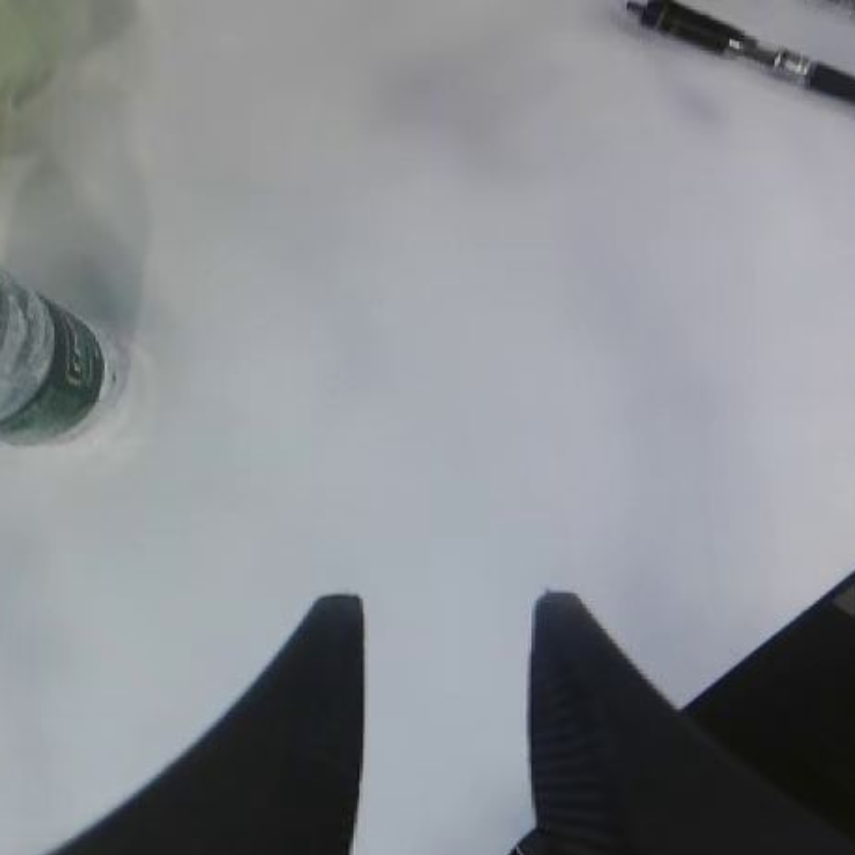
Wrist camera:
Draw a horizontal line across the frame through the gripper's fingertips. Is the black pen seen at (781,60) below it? No.
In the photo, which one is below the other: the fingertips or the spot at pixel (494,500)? The fingertips appear below the spot at pixel (494,500) in the photo.
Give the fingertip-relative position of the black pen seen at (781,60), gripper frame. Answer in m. The arm brings its fingertips to the black pen seen at (781,60) by translating the gripper 0.159 m right, 0.073 m up and 0.367 m forward.
